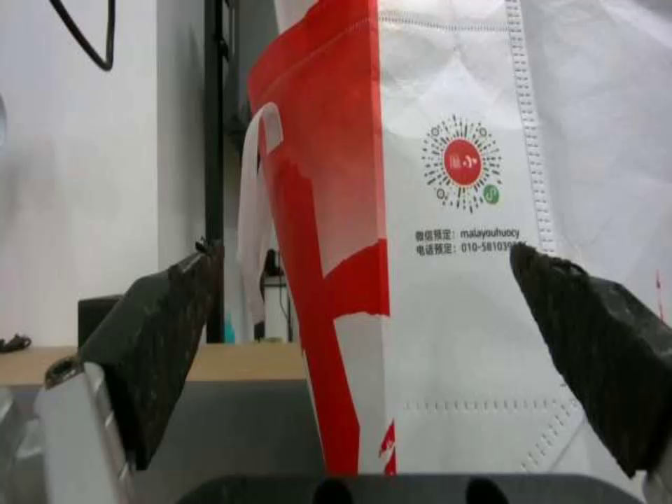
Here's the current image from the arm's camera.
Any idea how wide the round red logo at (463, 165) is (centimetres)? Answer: 2.2cm
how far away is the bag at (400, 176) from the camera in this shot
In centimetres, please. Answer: 20.1cm
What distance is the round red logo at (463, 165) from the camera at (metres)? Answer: 0.201m
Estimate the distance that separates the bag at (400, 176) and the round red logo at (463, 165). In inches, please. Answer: 1.5in
